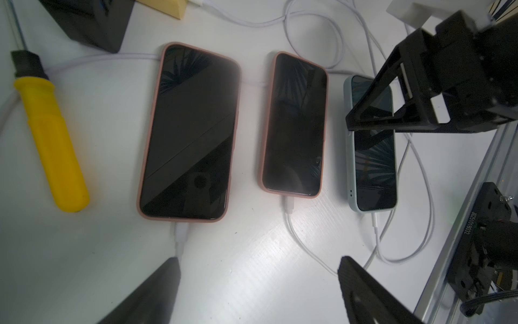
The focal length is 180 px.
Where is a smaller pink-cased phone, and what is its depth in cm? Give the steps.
Location: (294, 125)
Endpoints: (288, 196), (302, 58)
Size in pixels = √((302 − 288)² + (196 − 58)²) = 139 px
Actual size ≈ 15.0 cm
Distance from the camera = focal length × actual size / size in pixels = 180 × 15.0 / 139 = 19.4 cm
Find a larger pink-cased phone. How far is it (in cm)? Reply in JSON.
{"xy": [190, 134], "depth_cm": 16.1}
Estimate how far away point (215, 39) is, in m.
0.195
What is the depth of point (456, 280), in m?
0.251
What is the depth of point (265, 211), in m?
0.186
